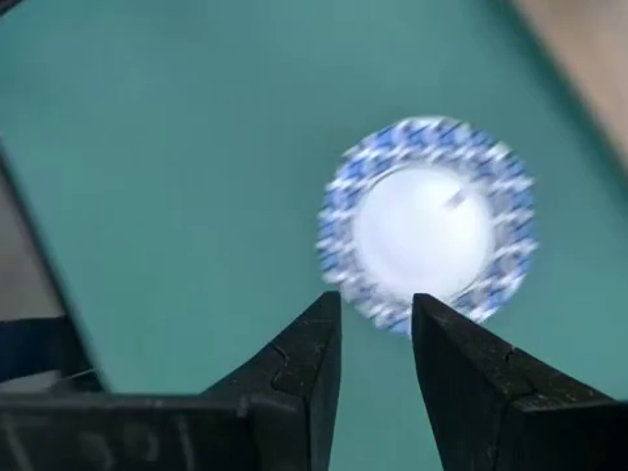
how far forward along the gripper's axis is the bowl at column 424, row 225 relative to the finger tips
Round it. Use a full sentence.
Moving straight along its axis, the tool tip reaches the level of the bowl at column 424, row 225 after 0.27 m.
Operator check: the bowl at column 424, row 225 left or right of TCP? Use a full sentence.
Compared with the jaws, the bowl at column 424, row 225 is off to the right.
